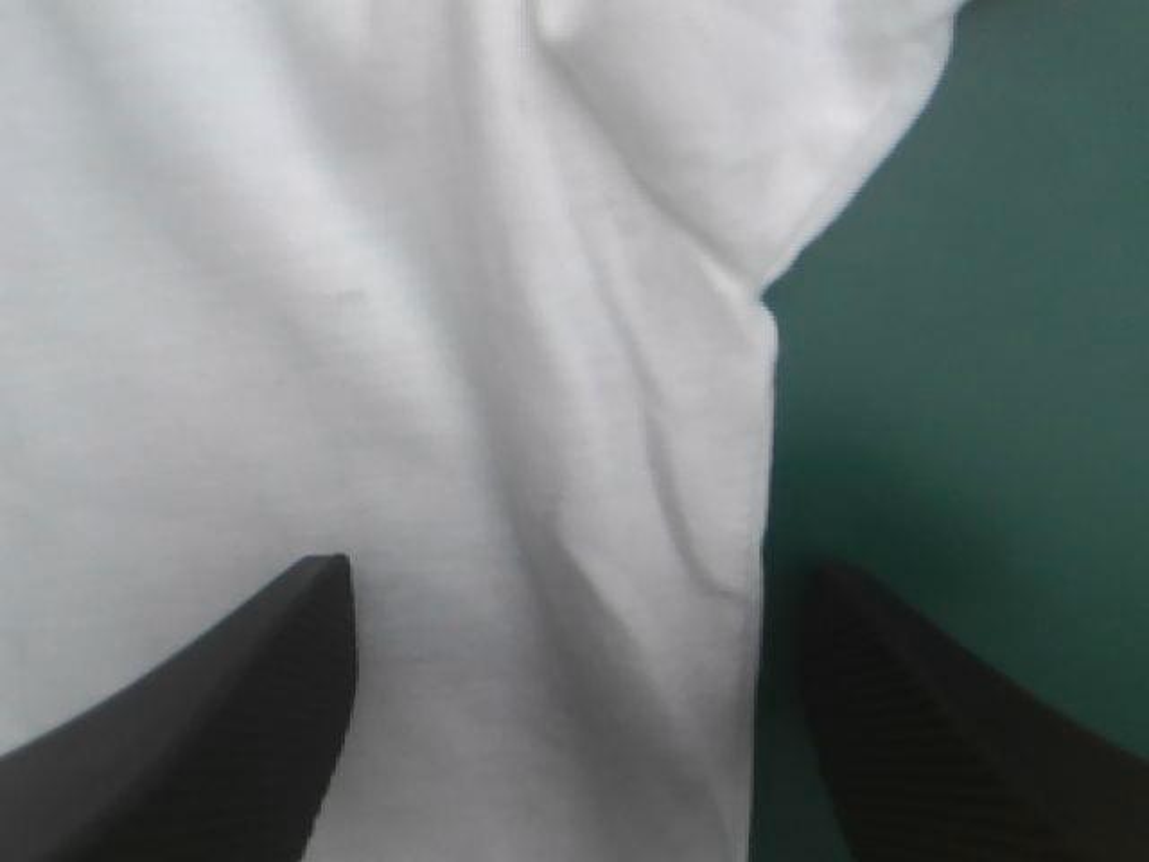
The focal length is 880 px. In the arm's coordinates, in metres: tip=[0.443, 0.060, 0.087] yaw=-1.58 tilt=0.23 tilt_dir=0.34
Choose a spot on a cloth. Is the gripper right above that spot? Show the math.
Cloth: pixel (388, 282)
Going straight down, the gripper lands at: (585, 604)
Offset right in the image ≈ -0.028 m
Offset up in the image ≈ 0.046 m
Image right, in the arm's axes = (cos(yaw), sin(yaw)) = (cos(-1.58), sin(-1.58)) = (-0.009, -1.000)
Image up, in the arm's axes = (-sin(yaw), cos(yaw)) = (1.000, -0.009)
Move = offset right * image right + offset up * image up = -0.028 * (-0.009, -1.000) + 0.046 * (1.000, -0.009) = (0.046, 0.028) m
Target = tip + move = (0.443, 0.060) + (0.046, 0.028) = (0.489, 0.088) m
Distance to move = sqrt(0.046^2 + 0.028^2) = 0.054 m
Lined up (within 0.02 m)? 0.054 >= 0.02, so no
